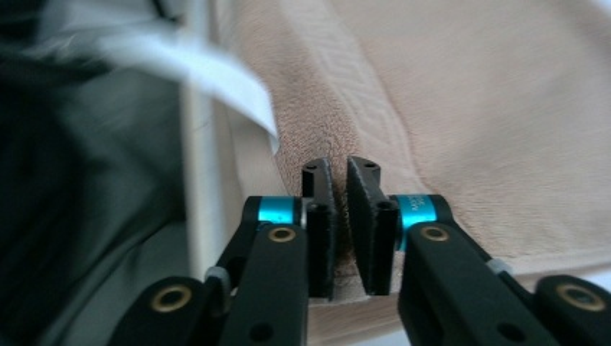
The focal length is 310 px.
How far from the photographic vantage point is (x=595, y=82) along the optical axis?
268 mm

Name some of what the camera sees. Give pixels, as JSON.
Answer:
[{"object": "white label", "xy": [216, 80]}]

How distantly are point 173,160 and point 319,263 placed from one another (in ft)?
0.982

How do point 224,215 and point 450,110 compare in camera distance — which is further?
point 450,110

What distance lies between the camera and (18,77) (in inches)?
12.75

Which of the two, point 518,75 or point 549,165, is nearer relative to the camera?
point 549,165

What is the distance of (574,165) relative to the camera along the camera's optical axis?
8.77 inches

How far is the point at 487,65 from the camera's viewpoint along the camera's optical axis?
11.03 inches

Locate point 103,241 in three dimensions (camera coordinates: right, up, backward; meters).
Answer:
(-0.180, -0.062, -0.278)

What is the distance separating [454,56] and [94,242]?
365 millimetres

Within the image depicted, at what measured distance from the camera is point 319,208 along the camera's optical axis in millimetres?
84

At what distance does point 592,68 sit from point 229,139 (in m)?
0.322

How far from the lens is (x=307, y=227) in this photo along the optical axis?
0.267ft

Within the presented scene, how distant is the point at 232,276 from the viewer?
7.1 cm

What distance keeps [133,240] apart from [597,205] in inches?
14.34

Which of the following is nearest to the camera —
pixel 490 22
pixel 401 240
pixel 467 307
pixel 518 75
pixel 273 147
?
pixel 467 307

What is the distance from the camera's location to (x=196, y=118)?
0.247 m

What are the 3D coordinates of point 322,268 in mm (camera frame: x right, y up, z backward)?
(5, -25, -83)
